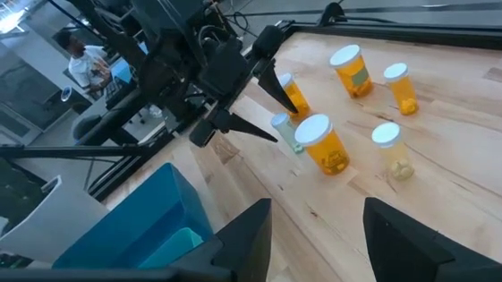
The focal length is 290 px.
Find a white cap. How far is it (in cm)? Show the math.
Position in the image: (315, 128)
Endpoints: (300, 143), (326, 116)
Apparent size = sqrt((326 - 300)**2 + (143 - 116)**2) = 37 px
Real size ~ 4.3 cm
Distance = focal length * real size / apparent size = 290 * 4.3 / 37 = 33.7 cm
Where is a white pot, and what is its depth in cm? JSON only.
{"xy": [68, 212], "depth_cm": 49.7}
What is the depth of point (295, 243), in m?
0.33
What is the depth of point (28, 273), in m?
0.04
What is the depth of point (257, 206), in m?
0.10
